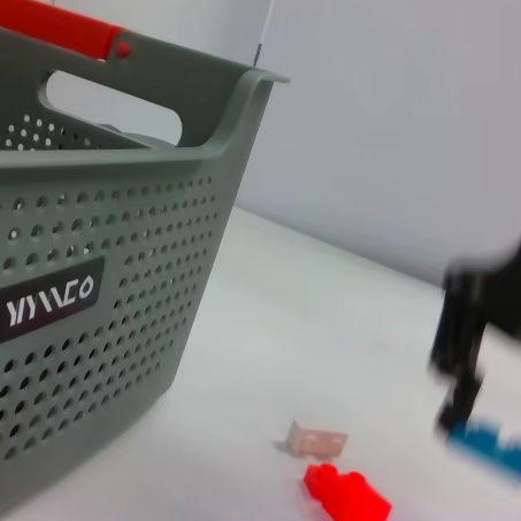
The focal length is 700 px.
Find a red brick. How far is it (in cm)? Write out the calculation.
Pixel: (345, 495)
Opposite edges: (307, 492), (377, 492)
Apparent span = 377 - 307 = 70 px
True span: about 3.5 cm
Distance = focal length * true span / apparent span = 700 * 3.5 / 70 = 35.0 cm
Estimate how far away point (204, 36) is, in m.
0.752
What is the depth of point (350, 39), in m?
0.826
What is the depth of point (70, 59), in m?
0.455
